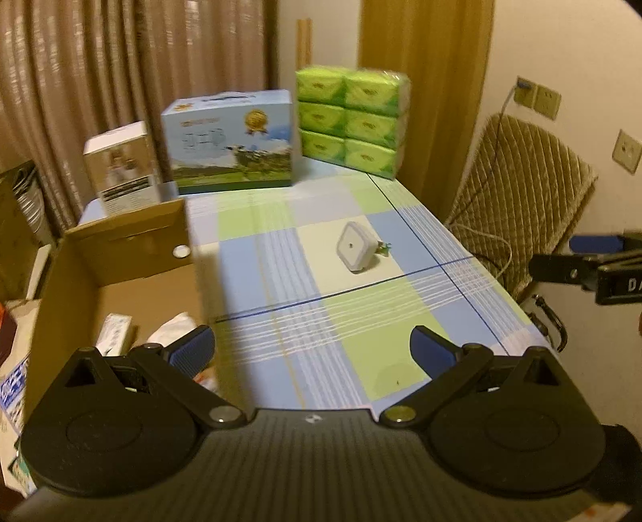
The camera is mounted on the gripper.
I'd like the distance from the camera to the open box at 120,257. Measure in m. 0.409
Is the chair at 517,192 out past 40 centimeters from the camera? Yes.
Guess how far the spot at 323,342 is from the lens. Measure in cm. 38.6
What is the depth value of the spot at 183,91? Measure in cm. 118.7
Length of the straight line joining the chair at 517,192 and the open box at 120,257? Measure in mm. 1011
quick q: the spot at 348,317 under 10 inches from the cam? No.
